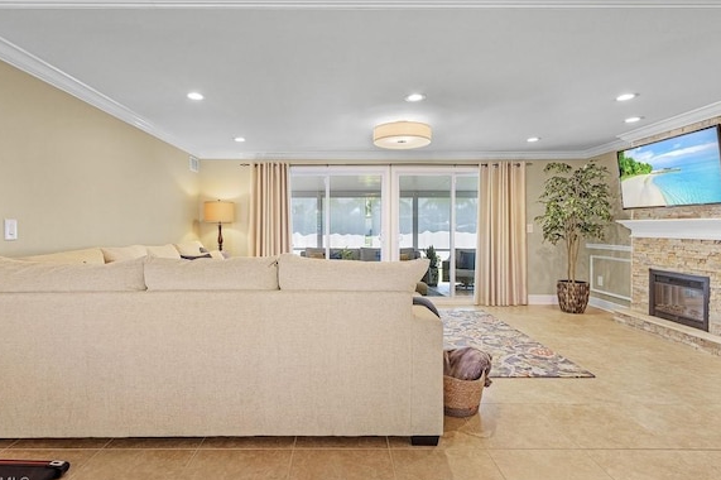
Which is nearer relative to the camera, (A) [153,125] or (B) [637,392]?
(B) [637,392]

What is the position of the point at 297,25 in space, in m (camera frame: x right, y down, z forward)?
(-0.36, -1.23, 2.10)

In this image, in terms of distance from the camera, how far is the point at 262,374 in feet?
6.22

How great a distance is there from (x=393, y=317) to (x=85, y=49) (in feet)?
8.44

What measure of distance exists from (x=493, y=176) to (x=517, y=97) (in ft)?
8.14

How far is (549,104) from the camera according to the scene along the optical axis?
3546 millimetres

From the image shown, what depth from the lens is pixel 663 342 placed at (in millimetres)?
3900

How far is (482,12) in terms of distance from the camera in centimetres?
199

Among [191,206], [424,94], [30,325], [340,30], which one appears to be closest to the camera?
[30,325]

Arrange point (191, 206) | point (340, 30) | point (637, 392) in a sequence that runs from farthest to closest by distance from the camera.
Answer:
1. point (191, 206)
2. point (637, 392)
3. point (340, 30)

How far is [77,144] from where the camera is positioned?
2.95 metres

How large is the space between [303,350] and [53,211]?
7.48 ft

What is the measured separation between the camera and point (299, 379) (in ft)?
6.26

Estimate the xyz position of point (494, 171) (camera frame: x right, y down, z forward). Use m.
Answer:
(2.03, -1.05, 5.75)

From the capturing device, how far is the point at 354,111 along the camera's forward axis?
12.2ft

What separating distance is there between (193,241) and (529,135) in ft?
15.4

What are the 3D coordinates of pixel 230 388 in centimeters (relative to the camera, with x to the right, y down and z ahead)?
(-66, 75, 189)

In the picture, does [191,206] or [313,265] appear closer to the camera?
[313,265]

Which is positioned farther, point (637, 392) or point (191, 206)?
point (191, 206)

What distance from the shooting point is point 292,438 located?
2.03 m

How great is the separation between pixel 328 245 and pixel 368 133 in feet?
6.81

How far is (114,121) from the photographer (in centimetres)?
346

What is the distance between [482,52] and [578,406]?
2.37m
